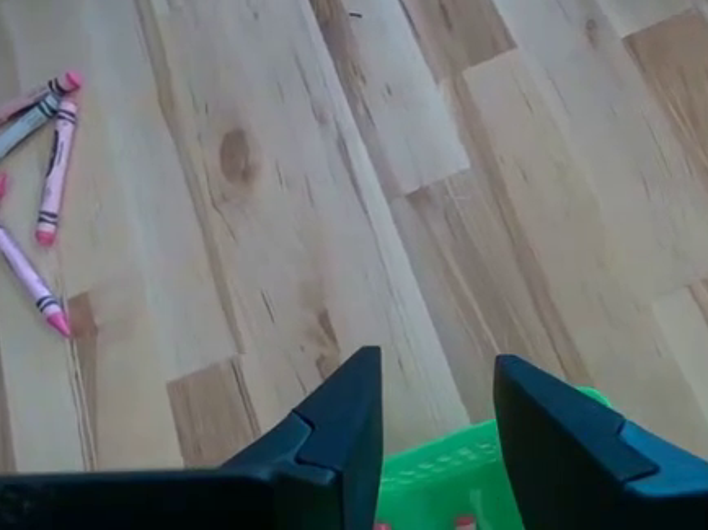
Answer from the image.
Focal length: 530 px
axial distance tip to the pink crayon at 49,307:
15.7 centimeters
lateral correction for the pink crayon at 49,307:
Left
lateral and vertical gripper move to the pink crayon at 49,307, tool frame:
19.6 centimeters left, then 5.2 centimeters down
